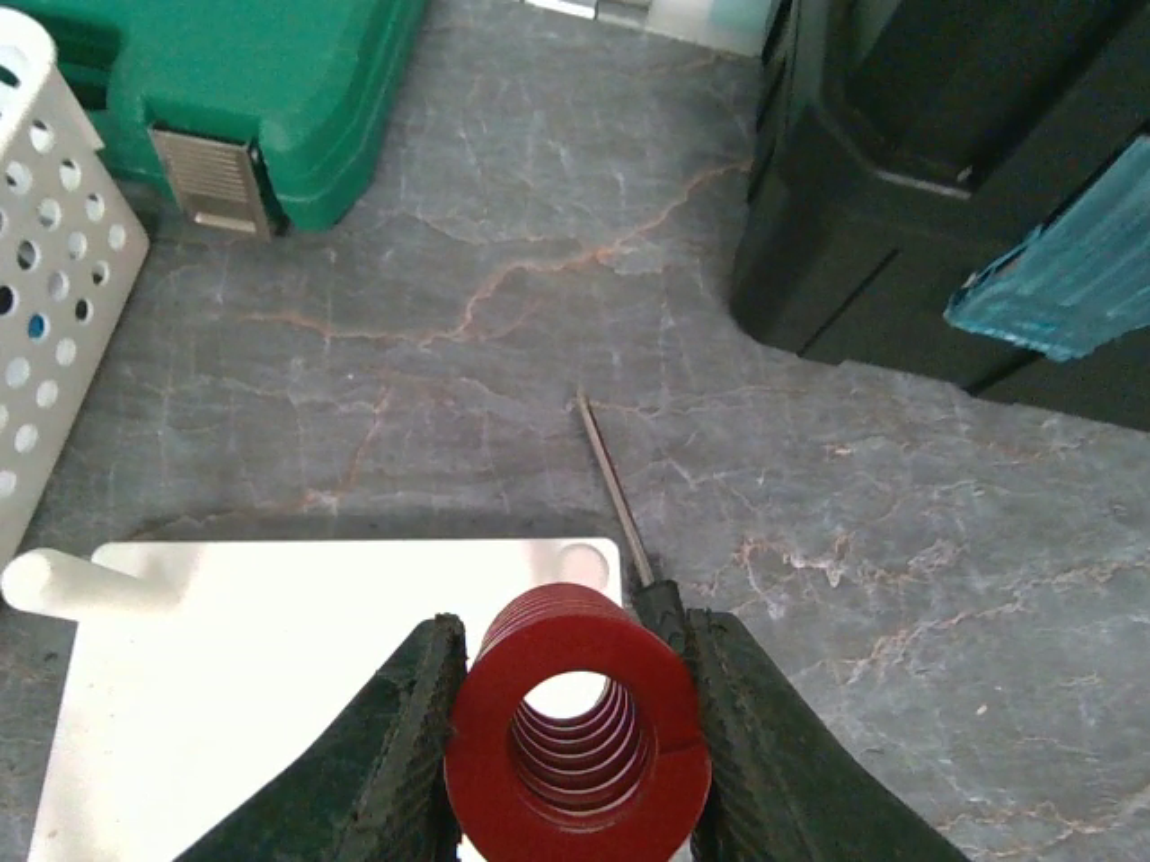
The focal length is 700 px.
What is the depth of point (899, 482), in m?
0.263
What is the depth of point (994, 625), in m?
0.246
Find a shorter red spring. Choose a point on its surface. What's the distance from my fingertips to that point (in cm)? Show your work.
Where the fingertips would meet: pixel (590, 684), depth ≈ 9.5 cm
Shorter red spring: pixel (608, 782), depth ≈ 8.4 cm
Ahead = object depth - fingertip depth = 8.4 - 9.5 = -1.1 cm
Right of the fingertips ≈ 0.2 cm
Down from the fingertips ≈ 0.8 cm
Straight-line distance = √(ahead² + right² + down²) = √((-1.1)² + 0.2² + 0.8²) = 1.4 cm
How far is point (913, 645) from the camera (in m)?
0.241
